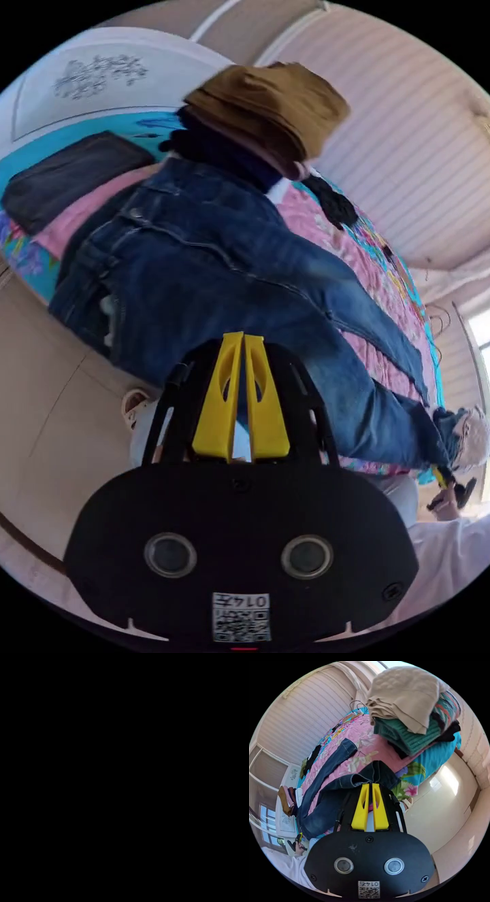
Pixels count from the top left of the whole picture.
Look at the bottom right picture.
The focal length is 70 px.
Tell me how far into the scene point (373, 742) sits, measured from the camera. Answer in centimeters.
around 26.4 cm
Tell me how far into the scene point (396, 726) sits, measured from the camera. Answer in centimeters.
around 9.5 cm
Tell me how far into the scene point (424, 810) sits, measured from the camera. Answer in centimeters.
around 46.7 cm
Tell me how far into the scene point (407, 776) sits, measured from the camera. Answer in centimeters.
around 17.8 cm
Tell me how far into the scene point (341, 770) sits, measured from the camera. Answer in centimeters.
around 30.4 cm
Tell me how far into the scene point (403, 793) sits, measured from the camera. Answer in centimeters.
around 22.1 cm
